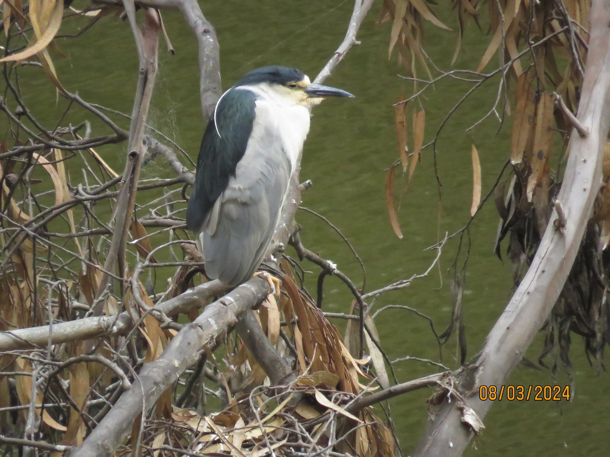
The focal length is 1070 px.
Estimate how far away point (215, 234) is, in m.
1.614
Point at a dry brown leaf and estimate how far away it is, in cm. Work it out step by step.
Position in the image: (542, 141)
Opposite edges: (529, 201), (549, 94)
Size in the image = √((549 - 529)² + (201 - 94)²) = 109 px
Physical size ≈ 15.9 cm
Distance from the camera = focal length · physical size / size in the image = 1070 · 15.9 / 109 = 156.1 cm
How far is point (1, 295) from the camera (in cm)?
164.1
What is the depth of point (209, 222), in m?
1.623
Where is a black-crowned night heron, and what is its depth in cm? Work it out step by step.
Position in the image: (249, 167)
Opposite edges: (212, 278), (283, 66)
Size in the image = √((283 - 212)² + (278 - 66)²) = 224 px
Physical size ≈ 34.1 cm
Distance from the camera = focal length · physical size / size in the image = 1070 · 34.1 / 224 = 162.9 cm
